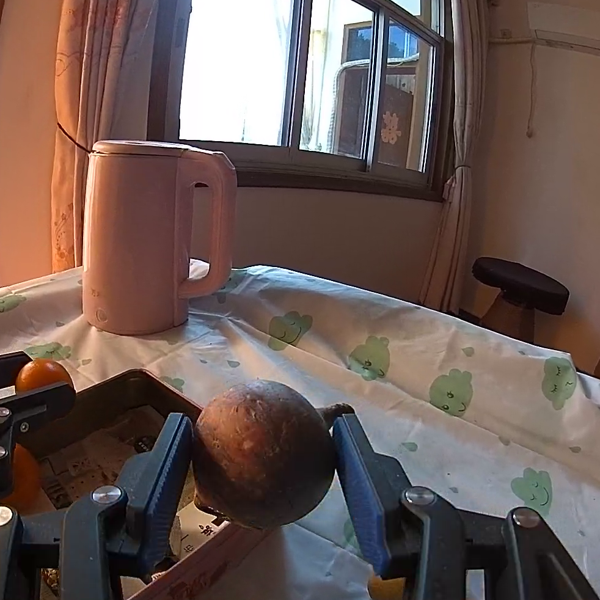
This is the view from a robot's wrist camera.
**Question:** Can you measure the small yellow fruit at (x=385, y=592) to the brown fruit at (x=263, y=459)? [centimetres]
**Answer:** The 3D distance between the small yellow fruit at (x=385, y=592) and the brown fruit at (x=263, y=459) comes to 13.5 centimetres.

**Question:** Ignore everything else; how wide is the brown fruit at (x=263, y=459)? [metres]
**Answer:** To fit around the brown fruit at (x=263, y=459), the fingers should spread 0.042 metres.

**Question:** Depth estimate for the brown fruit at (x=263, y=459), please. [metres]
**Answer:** Looking through the camera, the brown fruit at (x=263, y=459) is about 0.097 metres away.

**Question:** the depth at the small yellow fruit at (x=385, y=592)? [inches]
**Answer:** Relative to the camera, the small yellow fruit at (x=385, y=592) sits at a depth of 6.0 inches.

